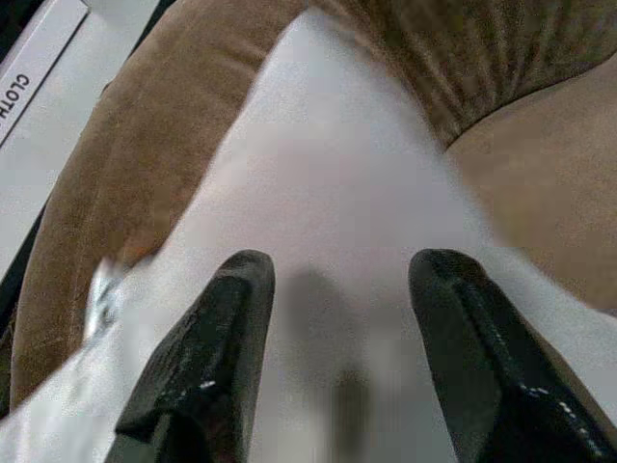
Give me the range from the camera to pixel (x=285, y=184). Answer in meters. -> 0.162
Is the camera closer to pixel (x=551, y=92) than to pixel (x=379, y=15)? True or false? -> False
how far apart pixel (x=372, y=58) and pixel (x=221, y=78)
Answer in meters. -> 0.182
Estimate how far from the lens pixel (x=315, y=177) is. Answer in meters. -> 0.157
